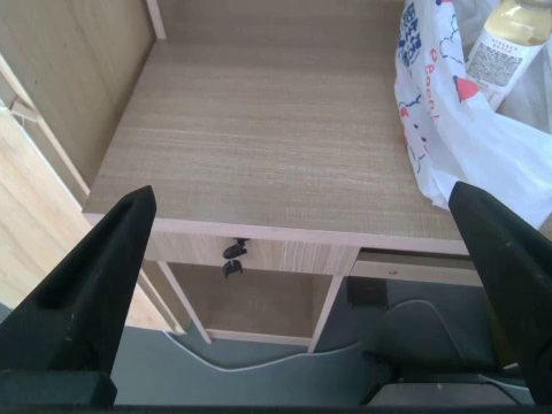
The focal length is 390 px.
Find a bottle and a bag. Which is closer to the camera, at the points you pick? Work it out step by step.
Bottle: at (522, 21), depth ≈ 35.9 cm
Bag: at (516, 151), depth ≈ 31.0 cm
Depths: 31.0 < 35.9
Closer to the camera: bag
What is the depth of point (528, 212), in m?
0.330
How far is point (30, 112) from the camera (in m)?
0.357
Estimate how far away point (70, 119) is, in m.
0.414
